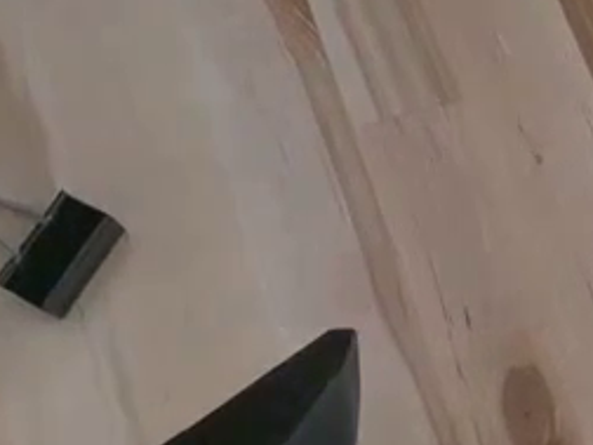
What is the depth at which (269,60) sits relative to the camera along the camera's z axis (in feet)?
0.87

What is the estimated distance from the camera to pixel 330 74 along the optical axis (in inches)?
10.31

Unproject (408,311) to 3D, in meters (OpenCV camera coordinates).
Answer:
(0.035, 0.028, 0.238)

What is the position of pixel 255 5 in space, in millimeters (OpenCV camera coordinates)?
(-13, -74, 270)

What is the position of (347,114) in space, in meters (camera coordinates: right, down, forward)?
(0.018, -0.036, 0.257)

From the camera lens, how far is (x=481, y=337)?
0.23 m

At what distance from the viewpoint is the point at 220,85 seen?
26.2 cm

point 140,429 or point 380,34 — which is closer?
point 140,429

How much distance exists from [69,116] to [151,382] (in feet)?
0.29

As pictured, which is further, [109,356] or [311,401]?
[109,356]

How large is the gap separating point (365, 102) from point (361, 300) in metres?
0.07

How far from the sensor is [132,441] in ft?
0.76

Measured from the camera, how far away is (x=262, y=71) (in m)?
0.26

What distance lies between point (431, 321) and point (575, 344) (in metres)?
0.05

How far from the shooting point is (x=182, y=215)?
0.25 meters

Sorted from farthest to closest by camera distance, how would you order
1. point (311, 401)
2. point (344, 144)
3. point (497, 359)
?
point (344, 144) > point (497, 359) > point (311, 401)

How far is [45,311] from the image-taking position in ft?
0.77

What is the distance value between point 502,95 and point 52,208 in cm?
14.7

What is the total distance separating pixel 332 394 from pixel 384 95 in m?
0.18

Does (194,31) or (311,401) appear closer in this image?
(311,401)

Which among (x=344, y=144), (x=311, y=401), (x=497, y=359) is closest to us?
(x=311, y=401)

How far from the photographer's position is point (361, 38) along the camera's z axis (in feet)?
0.87

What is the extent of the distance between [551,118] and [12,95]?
0.577 ft
